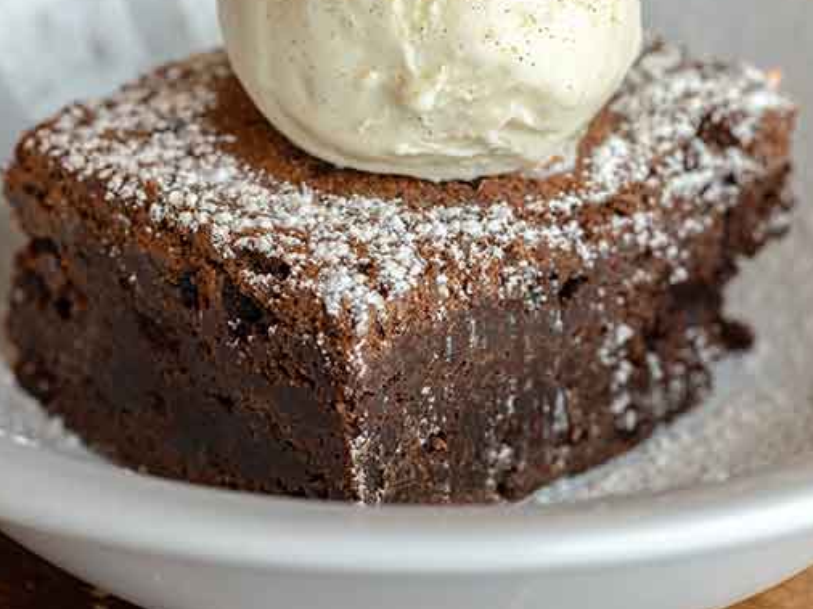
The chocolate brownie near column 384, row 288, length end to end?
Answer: It's 0.096 meters long.
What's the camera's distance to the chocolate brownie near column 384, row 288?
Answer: That's 0.326 meters.
